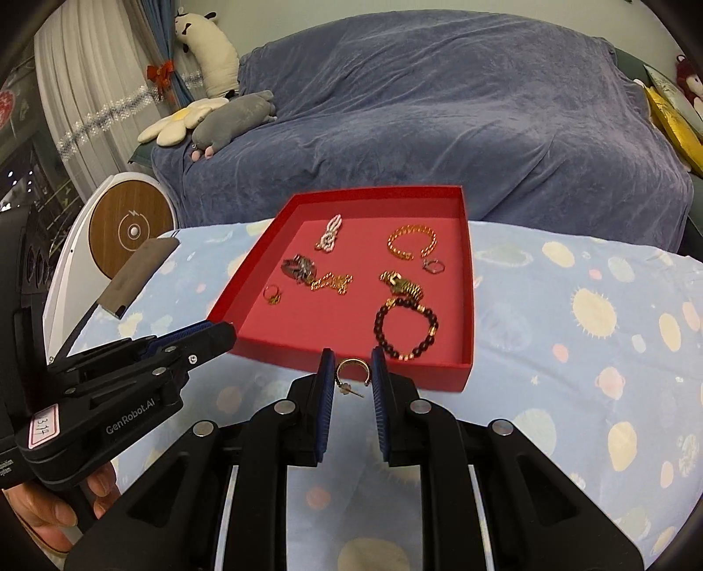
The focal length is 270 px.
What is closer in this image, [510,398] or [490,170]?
[510,398]

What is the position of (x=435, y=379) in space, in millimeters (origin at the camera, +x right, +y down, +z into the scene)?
(60, 67, 179)

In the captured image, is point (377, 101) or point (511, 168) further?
point (377, 101)

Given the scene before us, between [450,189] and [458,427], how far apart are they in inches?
12.10

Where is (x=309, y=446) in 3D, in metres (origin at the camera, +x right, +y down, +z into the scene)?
(-0.011, 0.044, 0.063)

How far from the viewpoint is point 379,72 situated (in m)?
0.833

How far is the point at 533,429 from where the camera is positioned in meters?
0.153

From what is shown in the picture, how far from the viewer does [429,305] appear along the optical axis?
0.840 ft

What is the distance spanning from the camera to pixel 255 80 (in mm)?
1118

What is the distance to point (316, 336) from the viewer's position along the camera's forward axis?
262mm

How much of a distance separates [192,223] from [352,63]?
102.2cm

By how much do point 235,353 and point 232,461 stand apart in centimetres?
21.7

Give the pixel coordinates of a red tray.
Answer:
(466, 280)

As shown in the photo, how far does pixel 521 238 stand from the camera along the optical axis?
290 mm

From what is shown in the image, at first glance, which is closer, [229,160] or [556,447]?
[556,447]

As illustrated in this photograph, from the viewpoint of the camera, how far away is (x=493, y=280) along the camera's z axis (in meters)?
0.258

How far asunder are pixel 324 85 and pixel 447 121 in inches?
26.29

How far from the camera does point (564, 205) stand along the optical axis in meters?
0.558
